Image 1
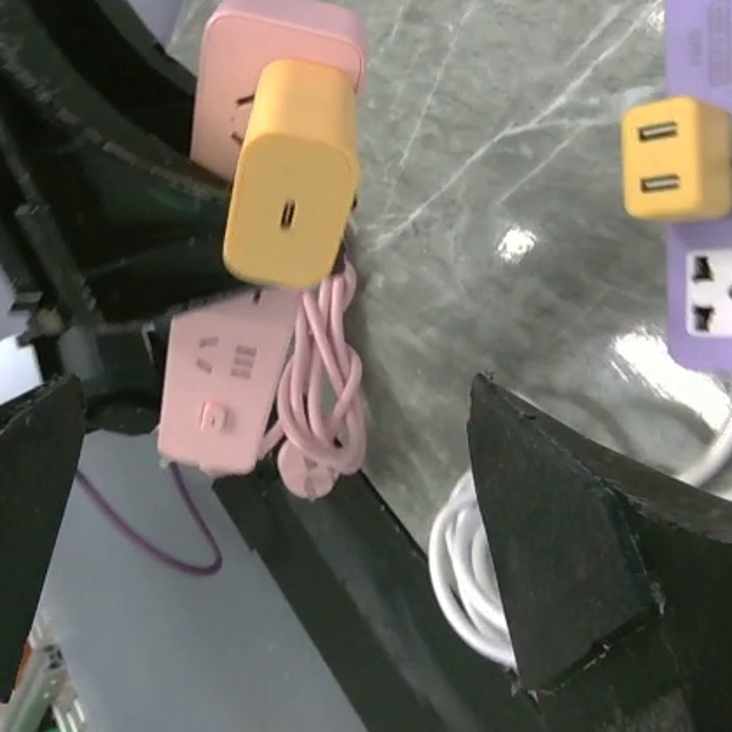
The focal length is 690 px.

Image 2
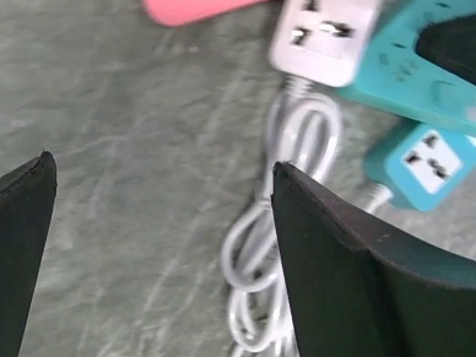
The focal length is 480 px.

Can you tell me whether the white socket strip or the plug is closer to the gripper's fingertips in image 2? white socket strip
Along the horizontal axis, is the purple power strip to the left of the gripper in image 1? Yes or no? no
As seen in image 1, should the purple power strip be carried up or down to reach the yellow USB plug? down
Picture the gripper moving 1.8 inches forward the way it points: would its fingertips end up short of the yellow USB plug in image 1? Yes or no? yes
